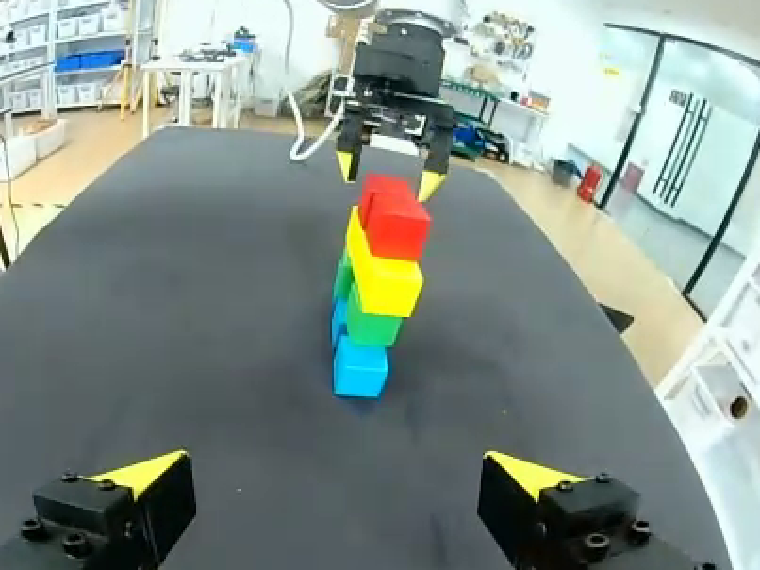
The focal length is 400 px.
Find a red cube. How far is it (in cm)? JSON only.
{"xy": [400, 223], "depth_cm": 22.7}
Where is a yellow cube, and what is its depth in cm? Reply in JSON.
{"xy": [387, 284], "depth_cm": 23.1}
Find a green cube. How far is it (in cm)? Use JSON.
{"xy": [366, 331], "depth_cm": 25.4}
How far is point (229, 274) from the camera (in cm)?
34.4
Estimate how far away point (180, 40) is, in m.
3.168
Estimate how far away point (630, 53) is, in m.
2.927
